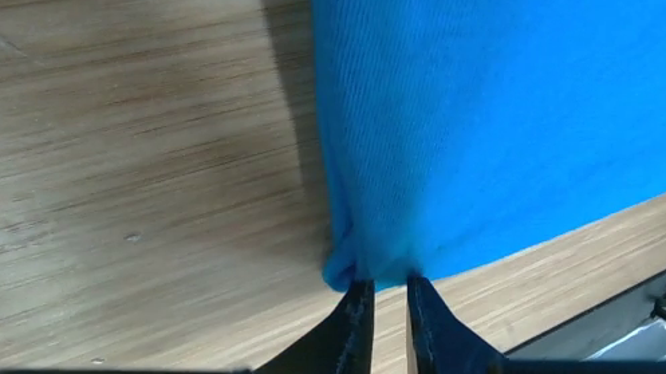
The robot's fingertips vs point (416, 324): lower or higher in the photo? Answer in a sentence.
In the photo, the robot's fingertips appear higher than point (416, 324).
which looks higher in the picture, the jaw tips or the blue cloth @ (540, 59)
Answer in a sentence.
The blue cloth @ (540, 59) is higher in the picture.
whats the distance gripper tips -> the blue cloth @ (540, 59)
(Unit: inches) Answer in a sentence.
It's 2.9 inches.
